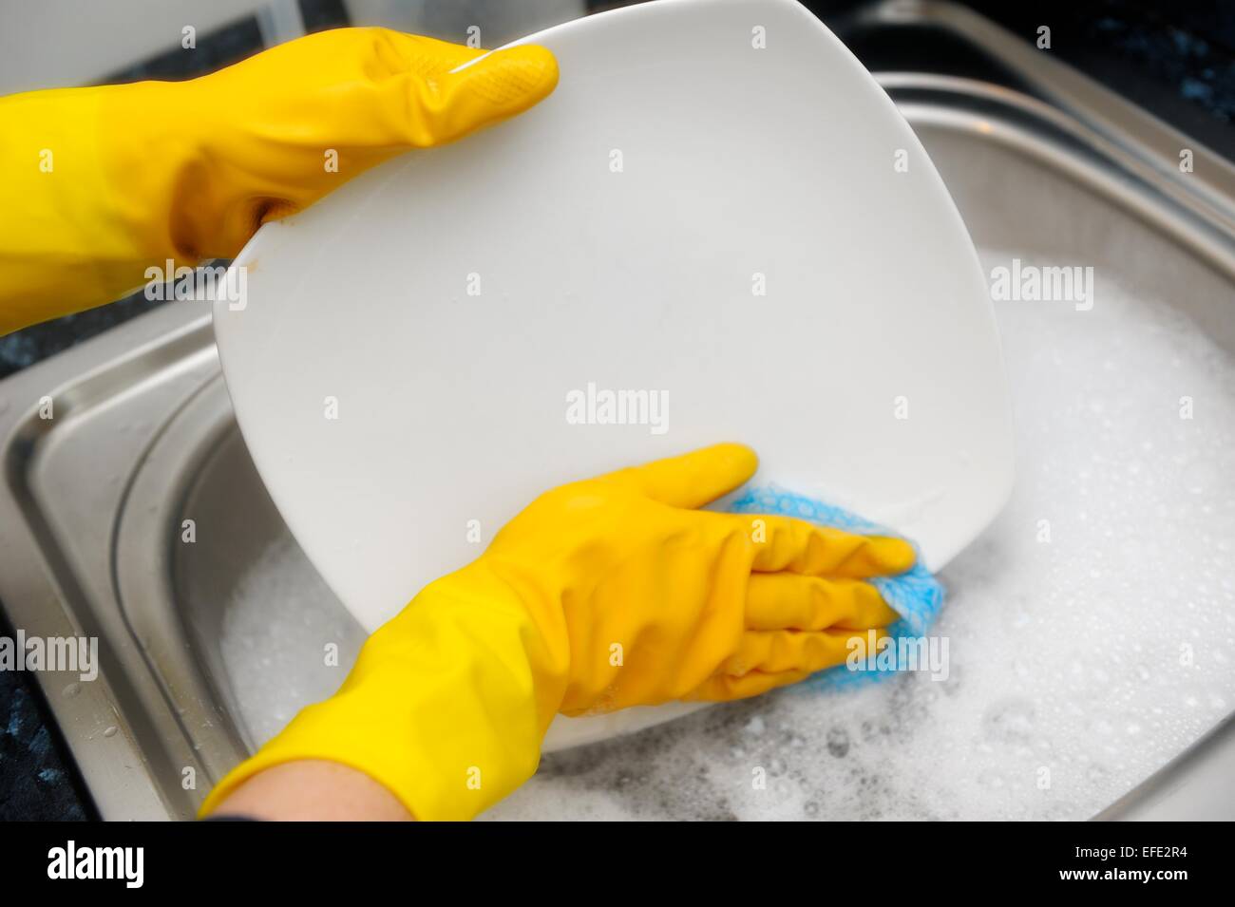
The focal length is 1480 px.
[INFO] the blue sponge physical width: 8.3 cm
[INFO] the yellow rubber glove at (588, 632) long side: 27.5 cm
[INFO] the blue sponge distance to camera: 58.8 cm
